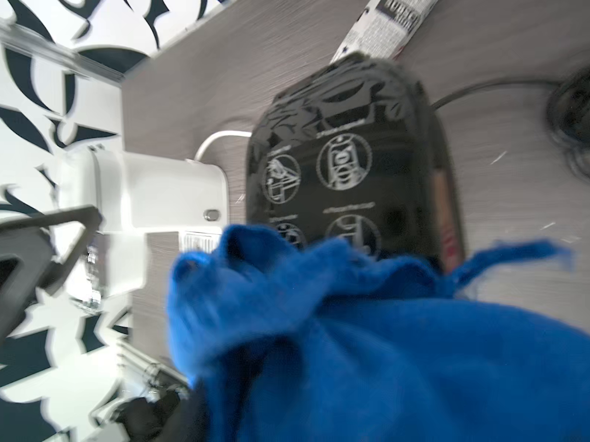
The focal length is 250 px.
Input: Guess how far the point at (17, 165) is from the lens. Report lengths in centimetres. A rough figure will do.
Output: 49 centimetres
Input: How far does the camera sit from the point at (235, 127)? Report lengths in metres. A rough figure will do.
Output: 0.45 metres
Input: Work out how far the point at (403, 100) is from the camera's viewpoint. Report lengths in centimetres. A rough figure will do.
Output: 10 centimetres
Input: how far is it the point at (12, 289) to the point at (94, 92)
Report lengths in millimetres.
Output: 753 millimetres
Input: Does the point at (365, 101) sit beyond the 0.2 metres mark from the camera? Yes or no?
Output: no
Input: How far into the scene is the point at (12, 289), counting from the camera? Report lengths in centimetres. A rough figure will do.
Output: 11 centimetres
